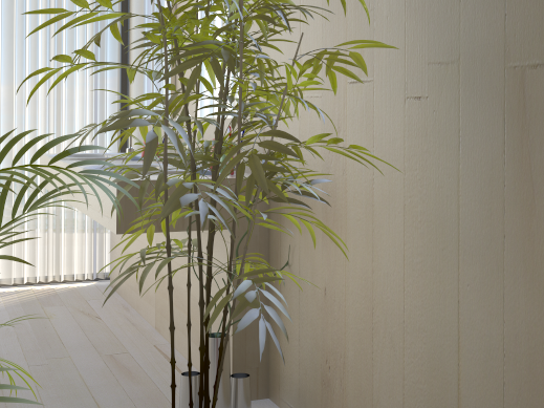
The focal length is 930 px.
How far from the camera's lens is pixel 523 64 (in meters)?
1.81

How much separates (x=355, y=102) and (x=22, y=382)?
1802 millimetres

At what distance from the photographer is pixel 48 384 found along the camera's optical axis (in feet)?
11.7

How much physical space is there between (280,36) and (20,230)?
2810 mm

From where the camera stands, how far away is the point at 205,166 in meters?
2.06

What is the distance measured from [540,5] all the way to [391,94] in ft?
2.17

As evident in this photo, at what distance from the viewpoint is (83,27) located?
5447mm

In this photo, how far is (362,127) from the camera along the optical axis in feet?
8.34

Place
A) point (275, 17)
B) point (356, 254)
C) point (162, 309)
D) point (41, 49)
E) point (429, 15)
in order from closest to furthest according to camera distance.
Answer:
point (275, 17) < point (429, 15) < point (356, 254) < point (162, 309) < point (41, 49)

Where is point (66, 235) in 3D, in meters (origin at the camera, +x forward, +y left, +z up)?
(5.56, 1.19, -0.17)

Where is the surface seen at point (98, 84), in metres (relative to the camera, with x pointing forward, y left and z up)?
(5.54, 1.03, 0.71)

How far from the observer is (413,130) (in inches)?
89.0

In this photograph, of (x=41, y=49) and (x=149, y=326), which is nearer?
(x=149, y=326)

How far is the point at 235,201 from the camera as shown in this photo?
6.07 feet

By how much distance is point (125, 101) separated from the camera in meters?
2.21

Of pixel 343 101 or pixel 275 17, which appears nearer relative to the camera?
pixel 275 17

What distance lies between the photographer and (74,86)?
5.44 metres

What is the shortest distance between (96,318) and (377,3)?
2754mm

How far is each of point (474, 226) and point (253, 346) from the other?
1459 millimetres

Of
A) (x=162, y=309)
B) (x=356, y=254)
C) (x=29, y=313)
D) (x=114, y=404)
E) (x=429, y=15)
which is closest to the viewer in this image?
(x=429, y=15)

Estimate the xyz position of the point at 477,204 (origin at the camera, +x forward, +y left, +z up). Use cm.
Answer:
(200, -45, 0)

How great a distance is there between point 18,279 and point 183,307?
1.89 meters

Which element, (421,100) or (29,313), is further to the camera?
(29,313)
